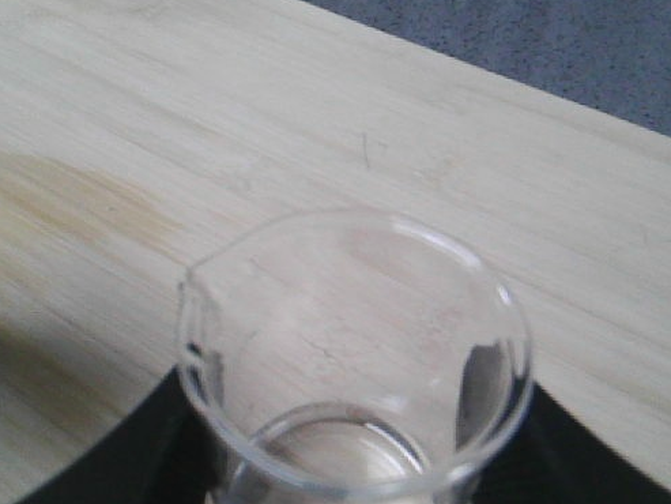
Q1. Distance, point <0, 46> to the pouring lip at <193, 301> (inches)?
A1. 7.5 in

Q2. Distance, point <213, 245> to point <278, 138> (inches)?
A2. 2.1 in

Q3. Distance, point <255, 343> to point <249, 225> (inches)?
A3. 2.7 in

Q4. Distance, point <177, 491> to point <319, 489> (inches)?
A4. 0.8 in

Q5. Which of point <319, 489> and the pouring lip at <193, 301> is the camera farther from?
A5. the pouring lip at <193, 301>

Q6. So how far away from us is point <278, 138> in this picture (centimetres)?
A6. 22.2 cm

